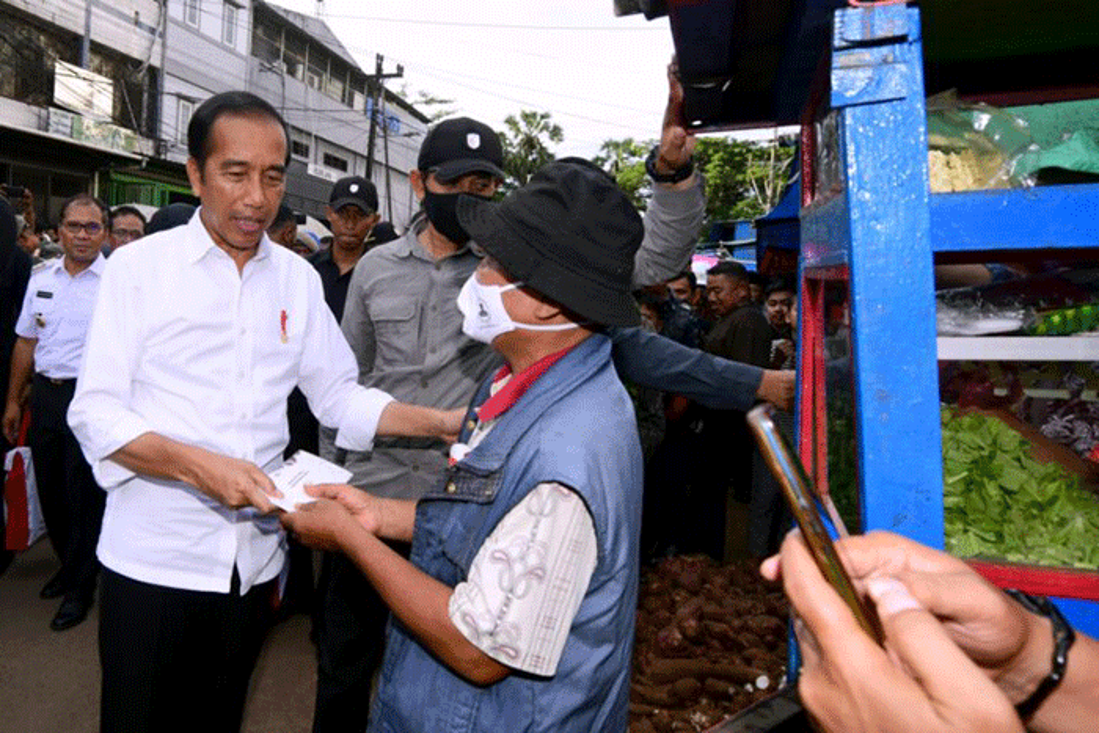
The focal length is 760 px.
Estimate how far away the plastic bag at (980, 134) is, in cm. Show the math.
Endpoints: (927, 141), (1033, 141)
True size ≈ 19.3 cm
Size in pixels = 1033 - 927 = 106 px
Depth = focal length · true size / size in pixels = 760 · 19.3 / 106 = 138.4 cm
